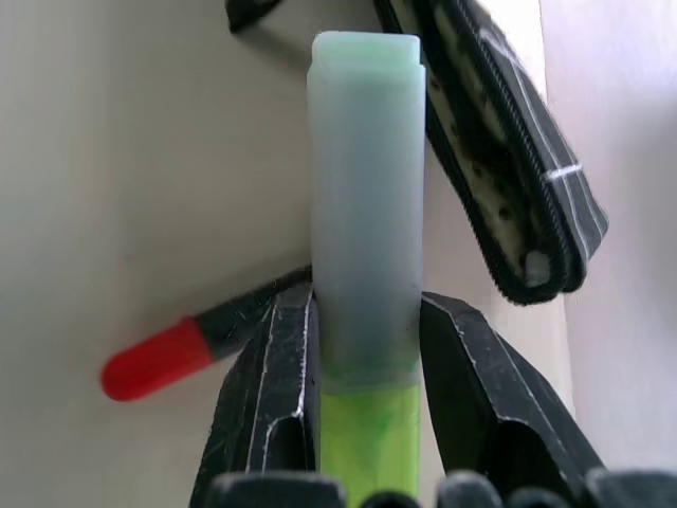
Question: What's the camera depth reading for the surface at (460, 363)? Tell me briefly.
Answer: The depth is 0.068 m.

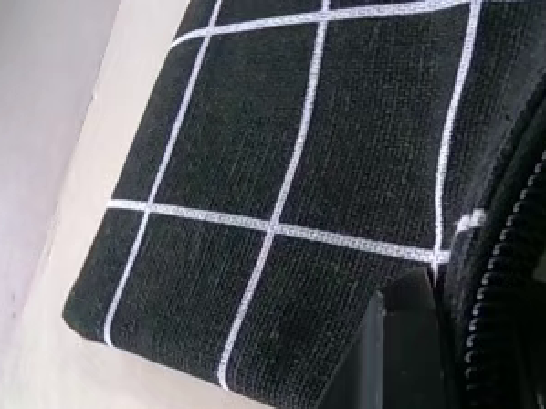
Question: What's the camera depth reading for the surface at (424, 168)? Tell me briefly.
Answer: The depth is 0.107 m.

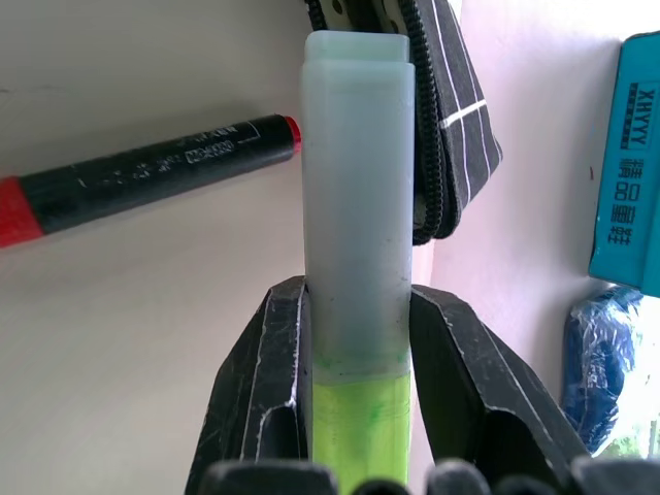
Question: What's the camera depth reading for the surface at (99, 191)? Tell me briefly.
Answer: The depth is 0.113 m.

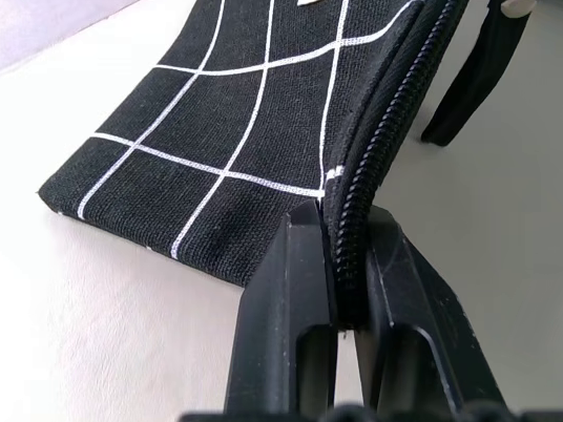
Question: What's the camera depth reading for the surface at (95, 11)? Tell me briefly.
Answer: The depth is 0.180 m.

